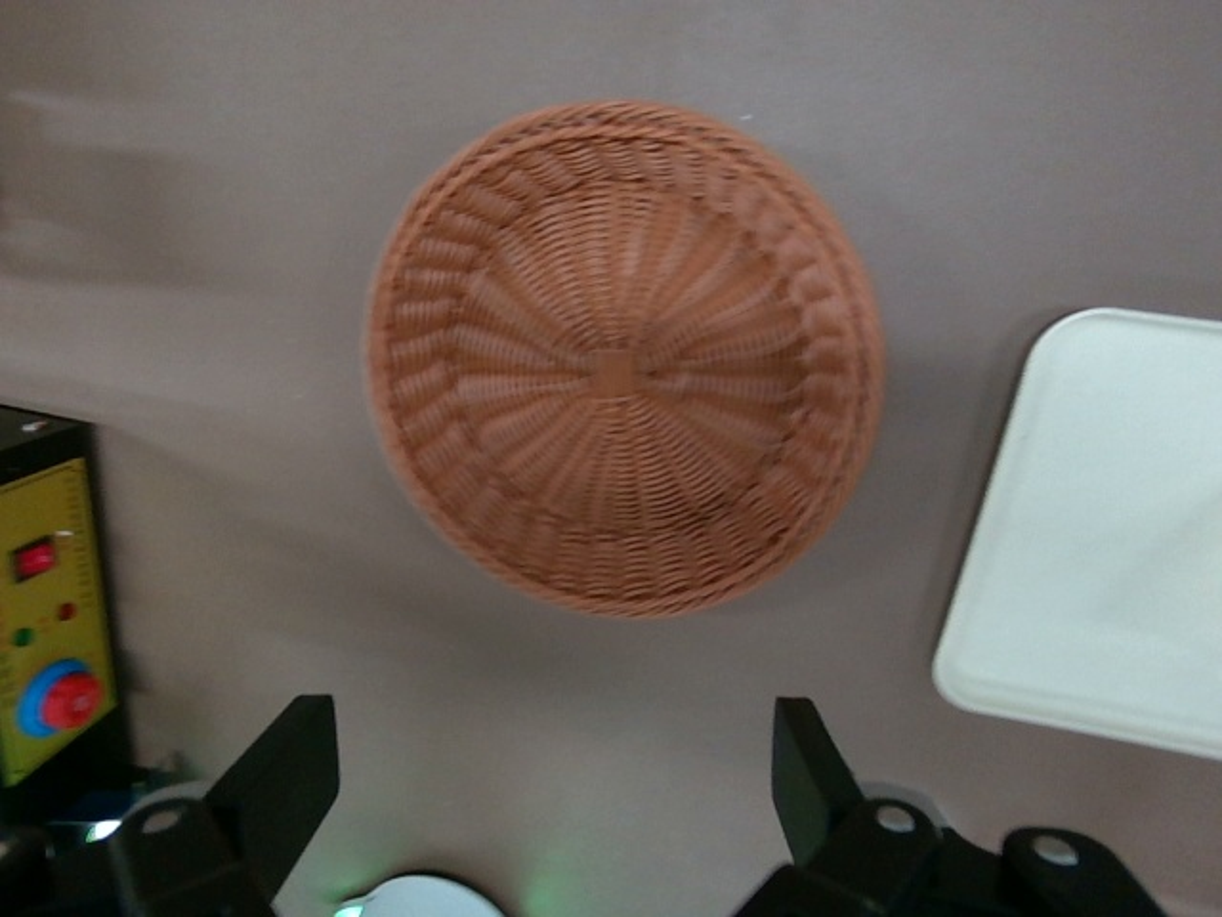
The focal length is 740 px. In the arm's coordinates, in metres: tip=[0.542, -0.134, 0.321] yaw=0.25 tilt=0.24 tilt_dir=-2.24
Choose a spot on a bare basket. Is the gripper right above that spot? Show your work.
Bare basket: pixel (621, 365)
Where the gripper would land: (689, 400)
Error right in the picture ≈ -0.042 m
Error up in the picture ≈ 0.021 m
Picture right, in the arm's axes = (cos(yaw), sin(yaw)) = (cos(0.25), sin(0.25)) = (0.969, 0.247)
Picture up, in the arm's axes = (-sin(yaw), cos(yaw)) = (-0.247, 0.969)
Move = error right × picture right + error up × picture up = -0.042 × (0.969, 0.247) + 0.021 × (-0.247, 0.969) = (-0.046, 0.010) m
New position = tip + move = (0.542, -0.134) + (-0.046, 0.010) = (0.496, -0.124) m
Length of the move = √((-0.046)² + 0.010²) = 0.047 m
Lined up (within 0.02 m)? 0.047 ≥ 0.02, so no
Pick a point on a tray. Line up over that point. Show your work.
Tray: pixel (1108, 518)
Where the gripper would land: (689, 400)
Error right in the picture ≈ 0.251 m
Error up in the picture ≈ -0.066 m
Picture right, in the arm's axes = (cos(yaw), sin(yaw)) = (cos(0.25), sin(0.25)) = (0.969, 0.247)
Picture up, in the arm's axes = (-sin(yaw), cos(yaw)) = (-0.247, 0.969)
Move = error right × picture right + error up × picture up = 0.251 × (0.969, 0.247) + (-0.066) × (-0.247, 0.969) = (0.260, -0.002) m
New position = tip + move = (0.542, -0.134) + (0.260, -0.002) = (0.802, -0.136) m
Length of the move = √(0.260² + (-0.002)²) = 0.260 m
Lined up before moving (within 0.02 m)? 0.260 ≥ 0.02, so no
